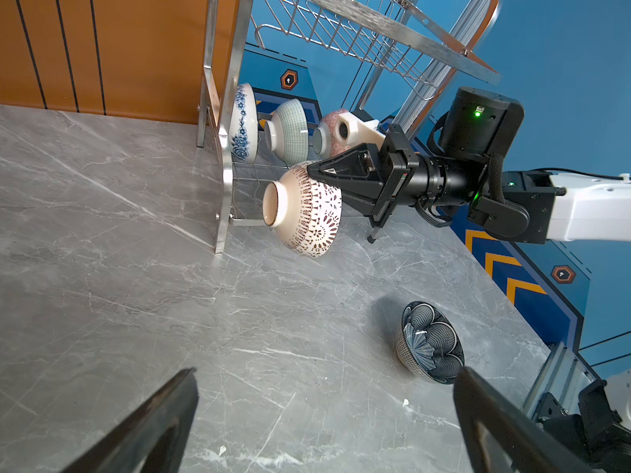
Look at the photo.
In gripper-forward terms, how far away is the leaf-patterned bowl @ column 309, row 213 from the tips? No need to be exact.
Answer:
The leaf-patterned bowl @ column 309, row 213 is 20cm ahead.
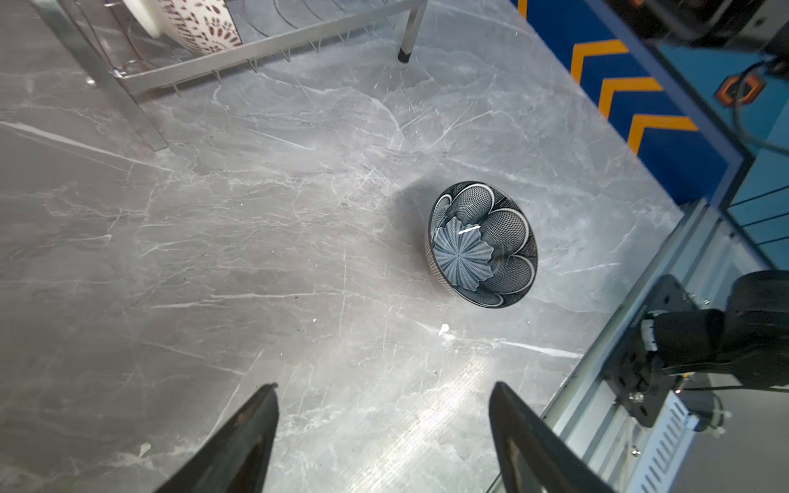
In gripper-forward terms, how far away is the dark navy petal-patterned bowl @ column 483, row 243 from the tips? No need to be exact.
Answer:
The dark navy petal-patterned bowl @ column 483, row 243 is 21cm ahead.
